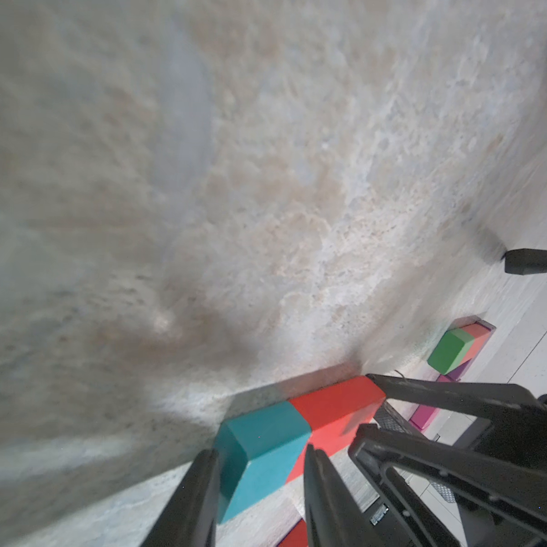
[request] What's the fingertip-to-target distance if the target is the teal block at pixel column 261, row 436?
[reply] Approximately 0.007 meters.
